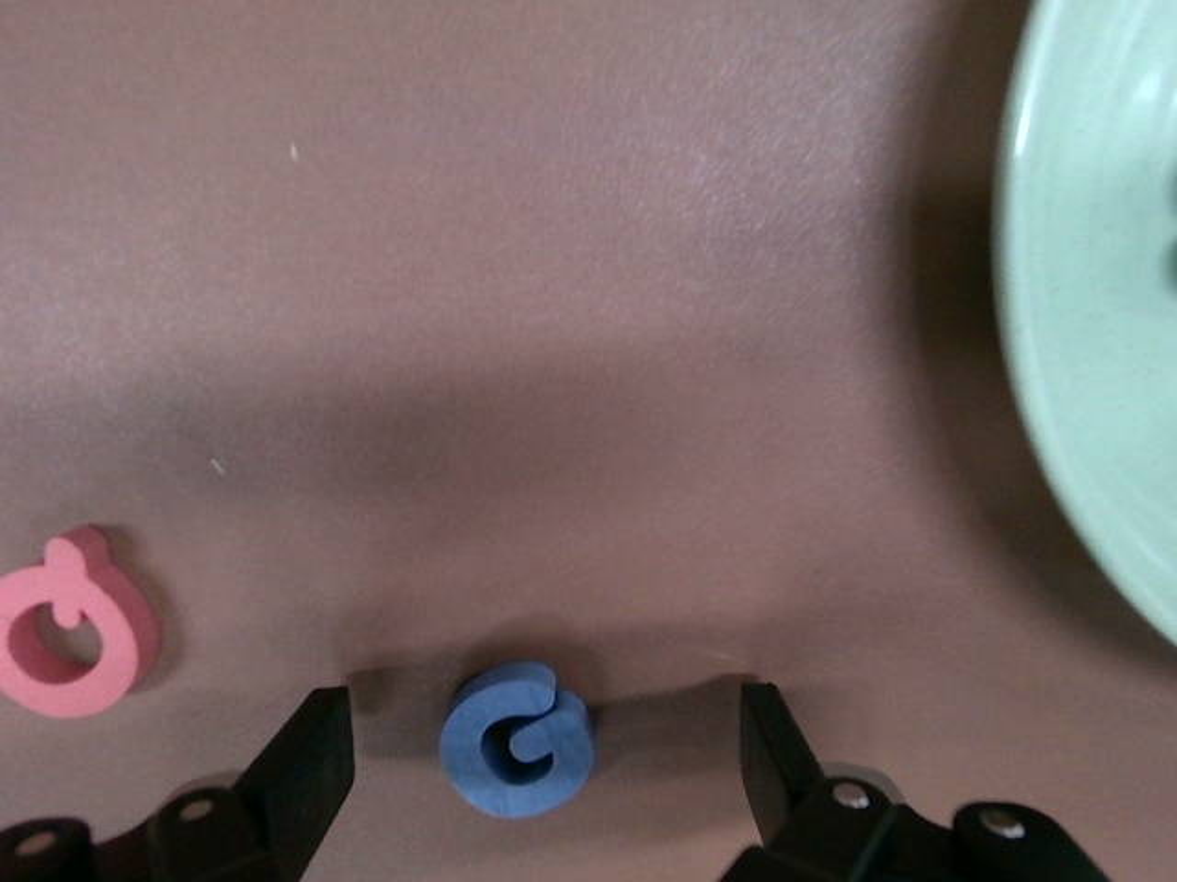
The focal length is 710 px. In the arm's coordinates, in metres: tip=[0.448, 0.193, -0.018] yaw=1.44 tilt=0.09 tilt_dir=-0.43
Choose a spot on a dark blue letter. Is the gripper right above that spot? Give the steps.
Dark blue letter: at (515, 739)
Where the gripper would land: (545, 702)
Error right in the picture ≈ -0.004 m
Error up in the picture ≈ 0.002 m
Picture right, in the arm's axes = (cos(yaw), sin(yaw)) = (cos(1.44), sin(1.44)) = (0.130, 0.991)
Picture up, in the arm's axes = (-sin(yaw), cos(yaw)) = (-0.991, 0.130)
Move = error right × picture right + error up × picture up = -0.004 × (0.130, 0.991) + 0.002 × (-0.991, 0.130) = (-0.003, -0.004) m
Target = tip + move = (0.448, 0.193) + (-0.003, -0.004) = (0.445, 0.189) m
Distance to move = √((-0.003)² + (-0.004)²) = 0.005 m
Lined up (within 0.02 m)? 0.005 < 0.02, so yes
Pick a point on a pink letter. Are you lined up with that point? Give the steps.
Pink letter: at (72, 623)
Where the gripper would land: (545, 702)
Error right in the picture ≈ -0.091 m
Error up in the picture ≈ 0.029 m
Picture right, in the arm's axes = (cos(yaw), sin(yaw)) = (cos(1.44), sin(1.44)) = (0.130, 0.991)
Picture up, in the arm's axes = (-sin(yaw), cos(yaw)) = (-0.991, 0.130)
Move = error right × picture right + error up × picture up = -0.091 × (0.130, 0.991) + 0.029 × (-0.991, 0.130) = (-0.041, -0.086) m
Target = tip + move = (0.448, 0.193) + (-0.041, -0.086) = (0.407, 0.107) m
Distance to move = √((-0.041)² + (-0.086)²) = 0.095 m
Lined up (within 0.02 m)? 0.095 ≥ 0.02, so no
